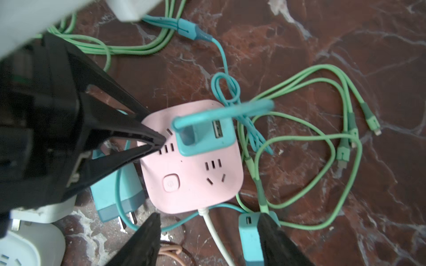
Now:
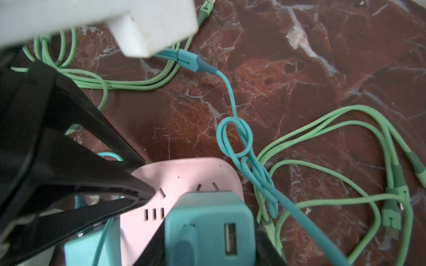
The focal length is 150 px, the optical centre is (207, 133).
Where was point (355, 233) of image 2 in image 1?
[316, 167]
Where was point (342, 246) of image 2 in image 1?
[305, 176]
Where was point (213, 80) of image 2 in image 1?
[203, 45]
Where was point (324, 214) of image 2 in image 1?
[293, 153]
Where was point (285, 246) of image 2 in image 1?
[262, 178]
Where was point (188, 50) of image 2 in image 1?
[181, 16]
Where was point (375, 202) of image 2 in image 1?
[332, 141]
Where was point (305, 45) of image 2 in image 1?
[284, 11]
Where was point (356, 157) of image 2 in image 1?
[321, 108]
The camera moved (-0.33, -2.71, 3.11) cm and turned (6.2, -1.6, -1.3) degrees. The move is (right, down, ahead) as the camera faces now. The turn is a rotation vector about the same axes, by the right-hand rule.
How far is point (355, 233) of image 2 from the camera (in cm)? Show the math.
Same point in image 1: (316, 167)
Lens distortion: small, but non-square pixels can throw off triangulation
Estimated depth ~ 13.7 cm
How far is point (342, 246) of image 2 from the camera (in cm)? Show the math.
Same point in image 1: (305, 176)
Lens distortion: small, but non-square pixels can throw off triangulation
Estimated depth ~ 13.6 cm
